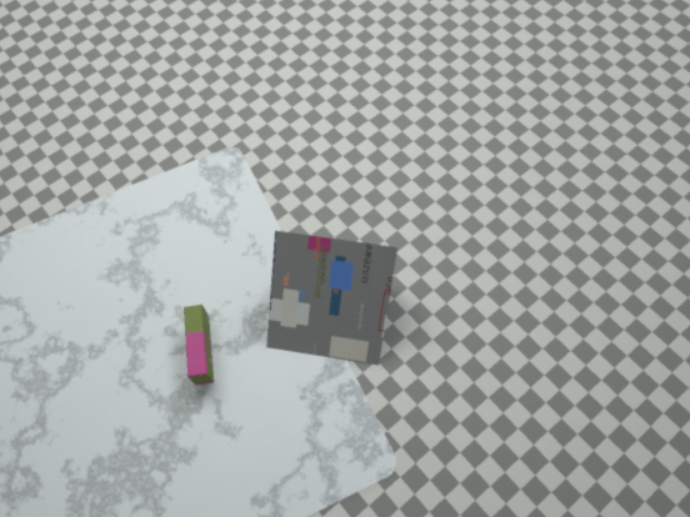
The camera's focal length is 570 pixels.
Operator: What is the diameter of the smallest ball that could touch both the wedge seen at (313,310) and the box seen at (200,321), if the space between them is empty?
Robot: 4.4 cm
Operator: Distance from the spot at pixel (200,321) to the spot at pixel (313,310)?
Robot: 8.8 cm
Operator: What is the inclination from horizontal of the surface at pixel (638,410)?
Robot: 0°
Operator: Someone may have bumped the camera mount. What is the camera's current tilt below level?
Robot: 64°
